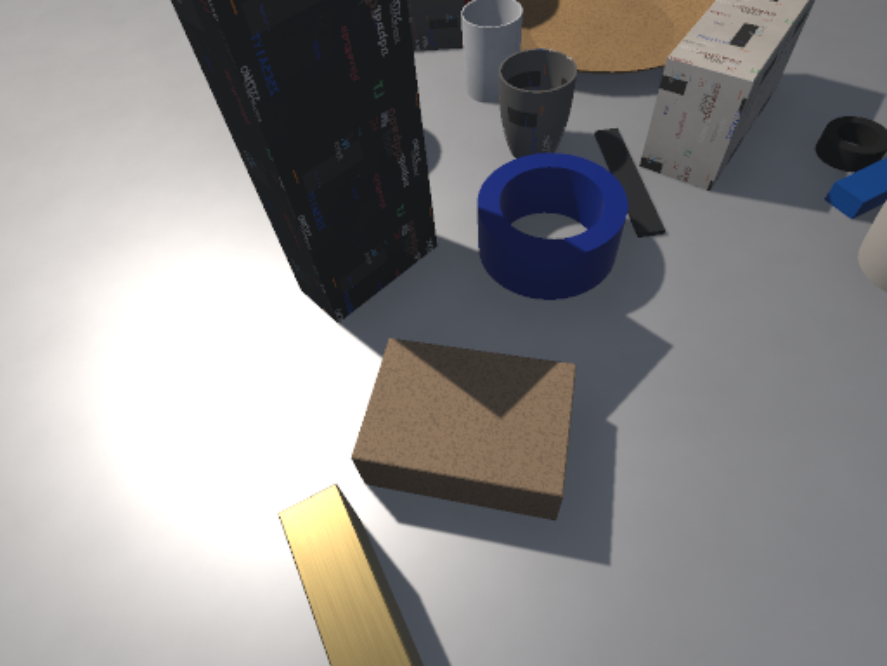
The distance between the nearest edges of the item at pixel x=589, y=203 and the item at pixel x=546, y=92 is 38mm.
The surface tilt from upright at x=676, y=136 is 0 degrees.
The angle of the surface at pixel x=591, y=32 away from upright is 90 degrees.
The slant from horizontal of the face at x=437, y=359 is 0 degrees.
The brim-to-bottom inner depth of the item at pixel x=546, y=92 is 68mm.
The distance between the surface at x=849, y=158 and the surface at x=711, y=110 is 143mm.
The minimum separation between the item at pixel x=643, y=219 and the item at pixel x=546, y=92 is 35mm.
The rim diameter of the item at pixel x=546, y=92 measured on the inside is 60mm.
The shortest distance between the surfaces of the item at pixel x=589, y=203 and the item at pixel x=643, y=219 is 18mm.
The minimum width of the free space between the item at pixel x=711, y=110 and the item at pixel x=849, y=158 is 55mm.
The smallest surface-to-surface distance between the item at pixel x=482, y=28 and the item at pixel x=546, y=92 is 45mm.
